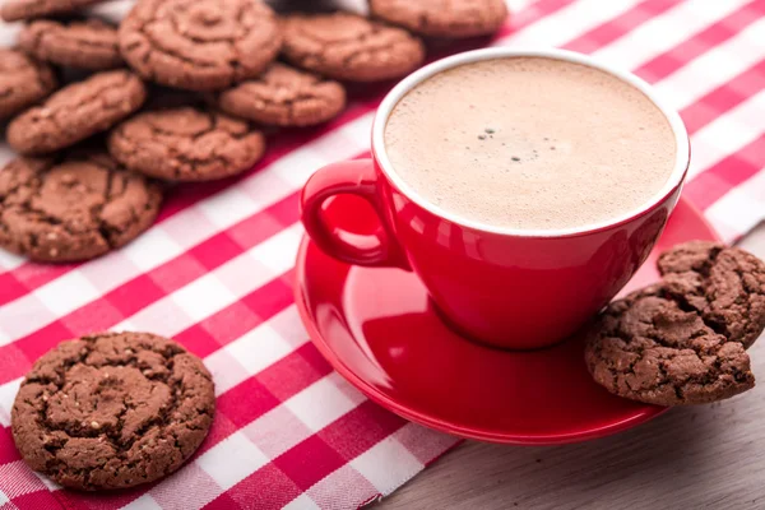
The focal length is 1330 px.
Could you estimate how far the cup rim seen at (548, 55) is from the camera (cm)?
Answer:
44.1
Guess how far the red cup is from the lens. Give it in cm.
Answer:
39.0
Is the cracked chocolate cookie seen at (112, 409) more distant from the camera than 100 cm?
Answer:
no
